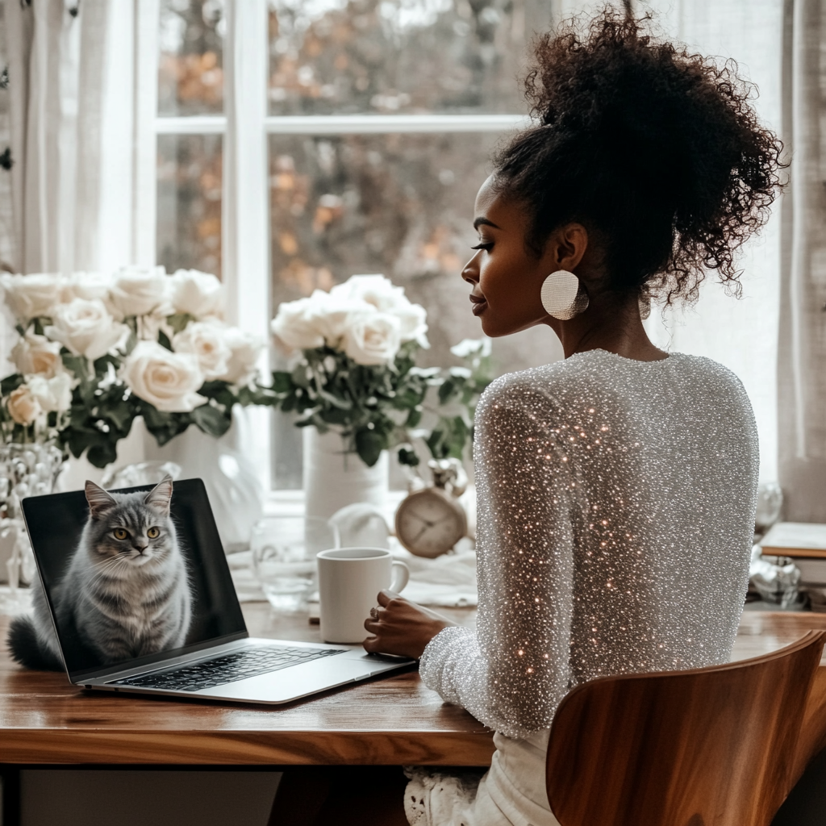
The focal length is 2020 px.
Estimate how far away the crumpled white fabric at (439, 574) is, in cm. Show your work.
Opposite edges: (390, 550), (476, 558)
Actual size ~ 12.3 cm
Apparent size = sqrt((476 - 390)**2 + (558 - 550)**2) = 86 px
Distance = focal length * actual size / apparent size = 2020 * 12.3 / 86 = 288.9 cm
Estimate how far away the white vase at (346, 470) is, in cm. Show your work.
Opposite edges: (327, 432), (327, 519)
Actual size ~ 13.1 cm
Apparent size = 519 - 432 = 87 px
Distance = focal length * actual size / apparent size = 2020 * 13.1 / 87 = 304.2 cm
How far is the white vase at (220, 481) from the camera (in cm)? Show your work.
Opposite edges: (190, 426), (235, 552)
Actual size ~ 19.8 cm
Apparent size = sqrt((235 - 190)**2 + (552 - 426)**2) = 134 px
Distance = focal length * actual size / apparent size = 2020 * 19.8 / 134 = 298.5 cm
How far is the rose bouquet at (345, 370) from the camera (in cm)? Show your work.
Opposite edges: (369, 274), (369, 466)
Actual size ~ 28.4 cm
Apparent size = 466 - 274 = 192 px
Distance = focal length * actual size / apparent size = 2020 * 28.4 / 192 = 298.8 cm
